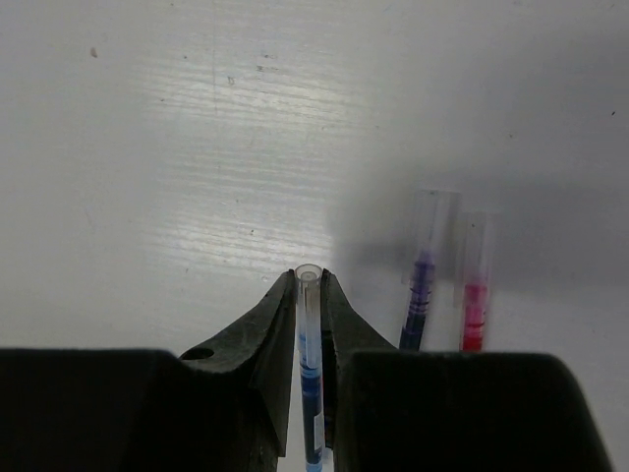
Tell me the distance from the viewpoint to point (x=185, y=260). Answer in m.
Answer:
Approximately 0.198 meters
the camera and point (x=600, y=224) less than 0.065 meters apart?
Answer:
No
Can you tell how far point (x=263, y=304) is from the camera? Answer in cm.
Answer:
Approximately 11.0 centimeters
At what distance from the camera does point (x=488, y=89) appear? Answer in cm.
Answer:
Approximately 14.5 centimeters
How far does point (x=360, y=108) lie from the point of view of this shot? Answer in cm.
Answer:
Approximately 15.7 centimeters
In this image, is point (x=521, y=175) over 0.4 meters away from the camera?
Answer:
No
